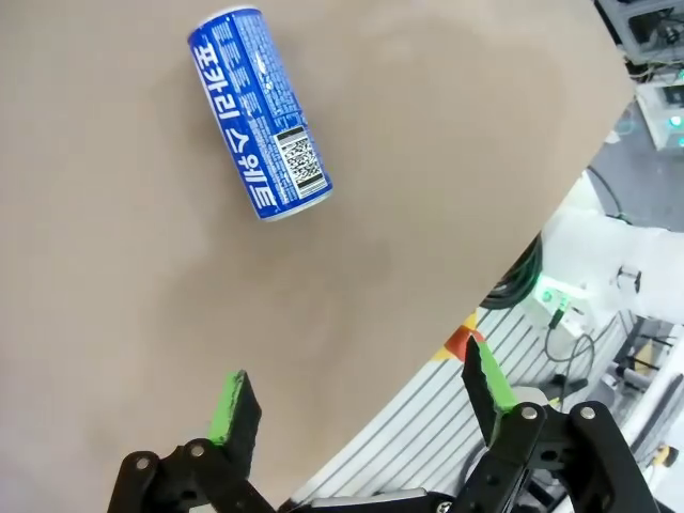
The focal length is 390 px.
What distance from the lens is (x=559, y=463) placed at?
0.087 metres

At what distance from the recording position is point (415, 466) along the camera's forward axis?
21.01 inches

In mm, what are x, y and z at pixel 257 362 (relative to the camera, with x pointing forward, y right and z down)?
(286, -66, 77)

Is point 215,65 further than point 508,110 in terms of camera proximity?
No

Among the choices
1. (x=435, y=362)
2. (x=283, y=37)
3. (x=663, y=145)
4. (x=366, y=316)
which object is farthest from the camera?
(x=663, y=145)

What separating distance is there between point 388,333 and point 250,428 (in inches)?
8.21

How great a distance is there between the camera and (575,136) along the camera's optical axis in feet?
1.154

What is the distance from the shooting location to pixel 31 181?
20.9 cm

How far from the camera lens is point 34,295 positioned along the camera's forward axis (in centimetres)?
22.2

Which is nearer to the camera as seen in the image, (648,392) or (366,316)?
(366,316)

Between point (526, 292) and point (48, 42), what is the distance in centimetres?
59.0

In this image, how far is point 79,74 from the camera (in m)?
0.207

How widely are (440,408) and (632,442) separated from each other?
0.504m

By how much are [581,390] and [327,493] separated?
50.5 centimetres

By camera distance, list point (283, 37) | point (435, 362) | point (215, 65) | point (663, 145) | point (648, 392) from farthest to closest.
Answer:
point (663, 145), point (648, 392), point (435, 362), point (283, 37), point (215, 65)

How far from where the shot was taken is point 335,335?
0.302 meters

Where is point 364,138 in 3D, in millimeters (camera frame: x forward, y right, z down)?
(282, 16, -94)

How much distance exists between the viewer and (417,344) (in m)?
0.328

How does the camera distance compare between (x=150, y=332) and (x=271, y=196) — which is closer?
(x=271, y=196)

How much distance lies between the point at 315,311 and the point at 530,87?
294 millimetres

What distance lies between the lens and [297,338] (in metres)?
0.293

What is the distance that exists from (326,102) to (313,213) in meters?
0.083

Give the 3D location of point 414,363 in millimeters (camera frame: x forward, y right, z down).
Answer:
(332, 62, 89)
